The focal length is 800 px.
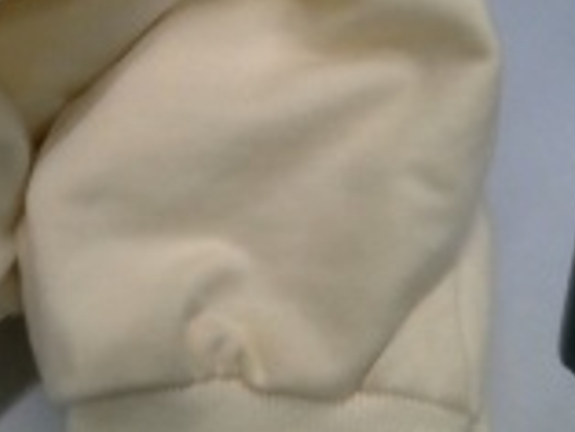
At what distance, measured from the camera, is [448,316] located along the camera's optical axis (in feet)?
0.593

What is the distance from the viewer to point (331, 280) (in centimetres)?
16.9

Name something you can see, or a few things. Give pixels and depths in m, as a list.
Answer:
- garment [232, 78]: 0.172 m

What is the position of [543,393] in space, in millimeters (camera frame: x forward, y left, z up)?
(224, -65, -46)

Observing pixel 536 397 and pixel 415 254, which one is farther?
pixel 536 397

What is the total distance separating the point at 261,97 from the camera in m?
0.171

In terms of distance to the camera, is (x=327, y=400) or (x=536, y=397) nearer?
(x=327, y=400)

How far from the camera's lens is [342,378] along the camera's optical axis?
6.57 inches

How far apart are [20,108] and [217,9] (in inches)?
2.00

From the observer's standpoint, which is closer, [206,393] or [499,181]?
[206,393]

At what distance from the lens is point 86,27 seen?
16.6cm

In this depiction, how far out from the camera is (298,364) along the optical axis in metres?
0.166

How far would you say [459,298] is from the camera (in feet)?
0.607

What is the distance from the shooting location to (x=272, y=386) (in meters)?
0.164

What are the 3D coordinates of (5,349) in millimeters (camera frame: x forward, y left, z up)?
(196, 72, -34)

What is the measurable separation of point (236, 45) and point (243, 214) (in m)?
0.038

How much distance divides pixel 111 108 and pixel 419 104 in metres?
0.064
